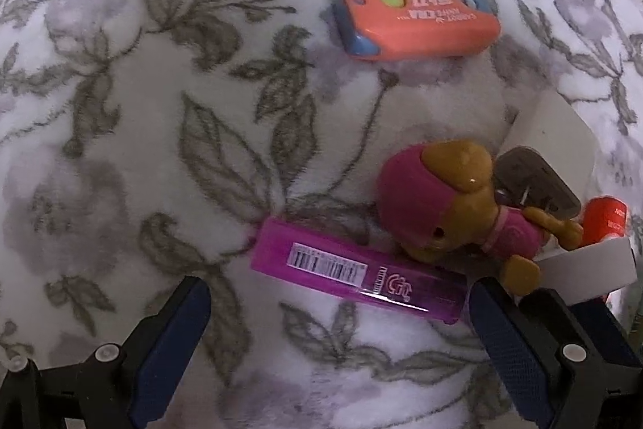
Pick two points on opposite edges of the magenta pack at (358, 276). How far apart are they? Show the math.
Physical size: about 1.8 cm
Edge pixels: (352, 299), (367, 248)
Apparent size = sqrt((367 - 352)^2 + (299 - 248)^2) = 53 px
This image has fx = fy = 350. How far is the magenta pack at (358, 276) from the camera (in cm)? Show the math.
Depth = focal length * physical size / apparent size = 350 * 1.8 / 53 = 11.9 cm
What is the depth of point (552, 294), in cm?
9.4
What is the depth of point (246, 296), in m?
0.12
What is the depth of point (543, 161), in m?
0.11
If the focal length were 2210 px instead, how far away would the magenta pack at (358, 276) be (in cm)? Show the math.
Depth = focal length * physical size / apparent size = 2210 * 1.8 / 53 = 75.1 cm
